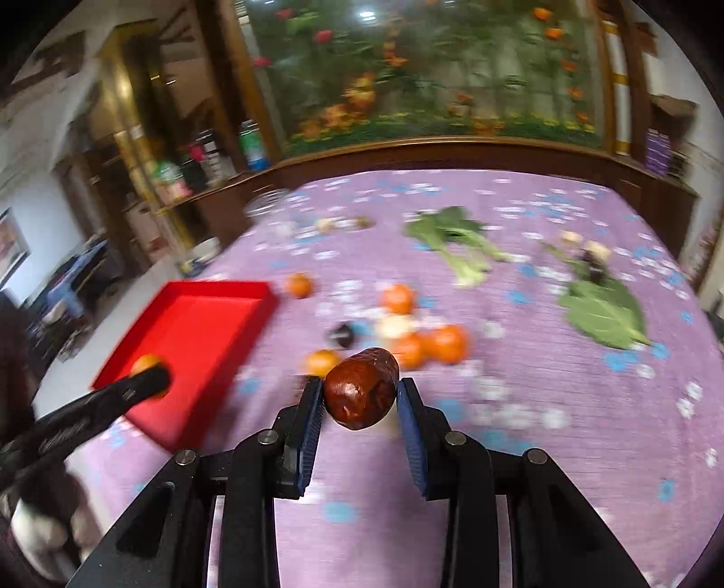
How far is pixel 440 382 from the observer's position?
0.223m

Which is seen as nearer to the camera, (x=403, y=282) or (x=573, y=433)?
(x=573, y=433)

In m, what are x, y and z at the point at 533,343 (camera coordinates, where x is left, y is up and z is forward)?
(-0.169, -0.031, 0.228)

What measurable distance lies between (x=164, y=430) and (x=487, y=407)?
12.82 inches

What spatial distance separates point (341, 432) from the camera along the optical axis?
0.694 ft

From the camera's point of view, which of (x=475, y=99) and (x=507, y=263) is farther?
(x=475, y=99)

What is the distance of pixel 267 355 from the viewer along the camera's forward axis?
0.293m

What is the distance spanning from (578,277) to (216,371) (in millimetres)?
430

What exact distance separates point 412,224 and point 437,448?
1.237 ft

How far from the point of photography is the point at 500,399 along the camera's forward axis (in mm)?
200

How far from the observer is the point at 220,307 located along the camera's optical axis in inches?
14.67

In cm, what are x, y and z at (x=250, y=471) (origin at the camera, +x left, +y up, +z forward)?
(2.9, -4.2, 6.1)

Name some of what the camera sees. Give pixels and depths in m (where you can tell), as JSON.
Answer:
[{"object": "flat green leaf", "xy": [604, 311]}, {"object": "dark reddish-brown date", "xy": [362, 389], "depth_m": 0.106}]

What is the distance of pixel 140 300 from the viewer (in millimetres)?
2298

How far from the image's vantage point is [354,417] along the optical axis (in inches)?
4.10

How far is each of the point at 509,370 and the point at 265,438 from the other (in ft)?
0.706

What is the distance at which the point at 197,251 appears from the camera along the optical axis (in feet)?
6.042

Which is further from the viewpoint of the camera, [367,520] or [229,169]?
[229,169]
